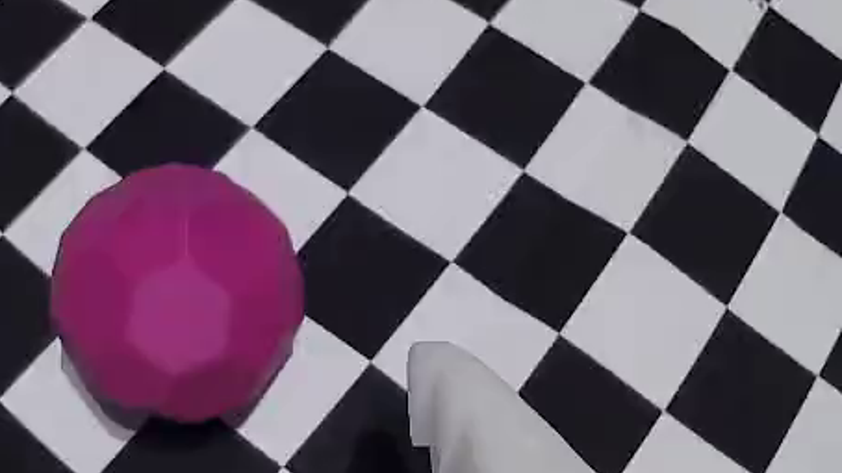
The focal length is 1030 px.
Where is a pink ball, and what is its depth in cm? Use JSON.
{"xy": [177, 279], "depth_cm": 12.1}
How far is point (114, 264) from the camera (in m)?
0.123
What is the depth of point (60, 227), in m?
0.162
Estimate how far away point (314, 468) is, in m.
0.141
